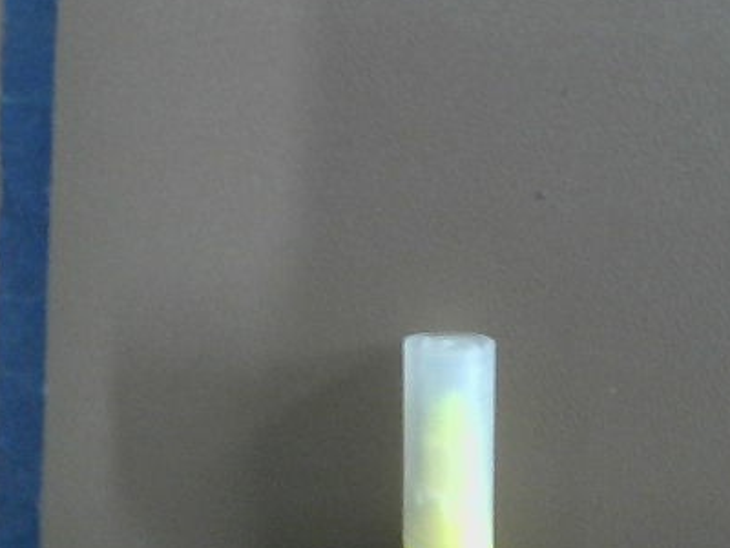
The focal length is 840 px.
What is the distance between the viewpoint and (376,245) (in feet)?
0.50

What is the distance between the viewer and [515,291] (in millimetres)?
154

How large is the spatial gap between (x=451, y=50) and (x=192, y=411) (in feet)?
0.27

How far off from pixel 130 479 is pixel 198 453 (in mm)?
14

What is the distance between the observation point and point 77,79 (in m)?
0.15

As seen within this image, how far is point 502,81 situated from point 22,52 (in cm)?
8.7

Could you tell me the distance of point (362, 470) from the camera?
0.16m

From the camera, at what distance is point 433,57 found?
0.15 metres

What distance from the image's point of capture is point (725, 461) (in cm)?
15.6

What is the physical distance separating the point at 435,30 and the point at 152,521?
0.10m

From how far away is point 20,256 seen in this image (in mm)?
156

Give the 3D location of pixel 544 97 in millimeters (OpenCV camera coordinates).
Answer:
(32, -32, 149)

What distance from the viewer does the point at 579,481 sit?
6.20 inches

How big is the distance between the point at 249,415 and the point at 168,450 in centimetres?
1.6

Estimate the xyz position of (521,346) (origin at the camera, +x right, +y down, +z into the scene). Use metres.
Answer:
(0.028, 0.013, 0.155)

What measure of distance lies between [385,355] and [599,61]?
65 mm

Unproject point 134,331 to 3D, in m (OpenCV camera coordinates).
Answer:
(-0.043, 0.010, 0.157)

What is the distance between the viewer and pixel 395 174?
152 millimetres
